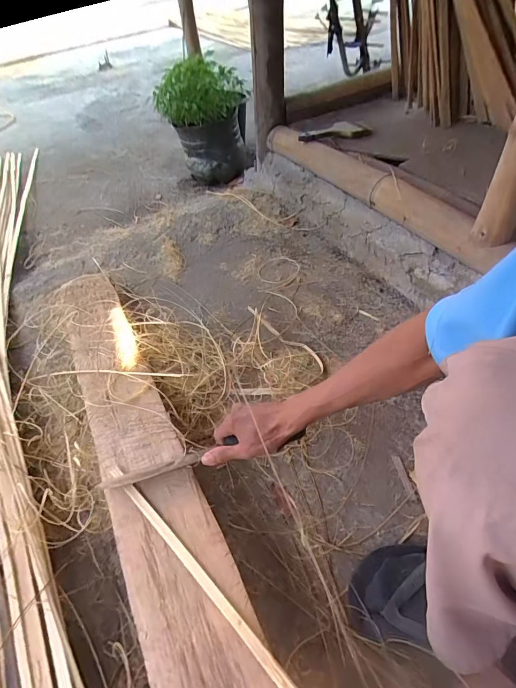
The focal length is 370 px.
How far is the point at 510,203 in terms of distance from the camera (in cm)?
62.5

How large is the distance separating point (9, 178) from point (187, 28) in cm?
99.9

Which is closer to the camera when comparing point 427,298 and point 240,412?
point 240,412

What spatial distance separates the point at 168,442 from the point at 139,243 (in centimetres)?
72.8

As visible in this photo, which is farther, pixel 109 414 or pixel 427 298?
pixel 427 298

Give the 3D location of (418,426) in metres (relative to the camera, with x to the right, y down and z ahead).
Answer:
(0.285, 0.147, 0.659)

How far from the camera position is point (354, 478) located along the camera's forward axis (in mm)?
609

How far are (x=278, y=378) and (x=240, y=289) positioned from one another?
331mm

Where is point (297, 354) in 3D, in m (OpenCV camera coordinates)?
(0.084, 0.023, 0.782)

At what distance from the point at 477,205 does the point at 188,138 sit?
935mm

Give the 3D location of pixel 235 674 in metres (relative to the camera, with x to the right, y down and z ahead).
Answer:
(-0.023, 0.342, 0.384)

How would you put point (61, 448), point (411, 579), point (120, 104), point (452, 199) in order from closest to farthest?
point (411, 579) < point (61, 448) < point (452, 199) < point (120, 104)

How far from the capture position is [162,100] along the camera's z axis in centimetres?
117.6

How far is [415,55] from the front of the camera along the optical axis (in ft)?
3.54

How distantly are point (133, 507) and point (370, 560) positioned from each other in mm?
343

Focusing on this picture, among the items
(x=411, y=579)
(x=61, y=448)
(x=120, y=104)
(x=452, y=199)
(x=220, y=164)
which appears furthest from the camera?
(x=120, y=104)

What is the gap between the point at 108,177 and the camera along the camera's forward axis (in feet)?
4.96

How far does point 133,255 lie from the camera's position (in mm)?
1063

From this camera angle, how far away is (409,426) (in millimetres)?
662

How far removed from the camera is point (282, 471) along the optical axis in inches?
24.47

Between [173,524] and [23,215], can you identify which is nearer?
[173,524]

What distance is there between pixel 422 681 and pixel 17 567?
1.729 feet

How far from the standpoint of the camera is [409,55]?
1.02m
